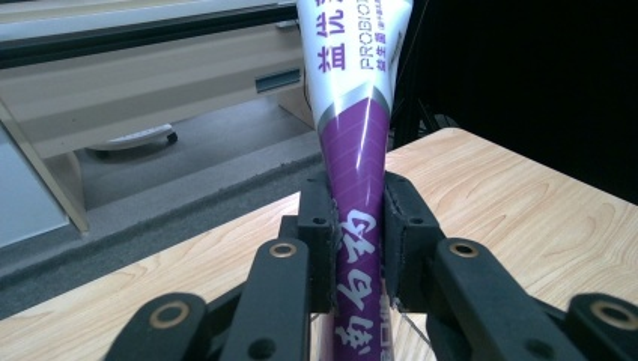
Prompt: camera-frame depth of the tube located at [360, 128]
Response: 92 millimetres

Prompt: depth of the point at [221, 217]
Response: 1320 millimetres

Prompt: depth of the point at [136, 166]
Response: 1638 millimetres

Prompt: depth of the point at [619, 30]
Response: 769 millimetres

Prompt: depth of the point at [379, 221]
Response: 91 millimetres

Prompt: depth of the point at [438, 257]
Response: 69 millimetres

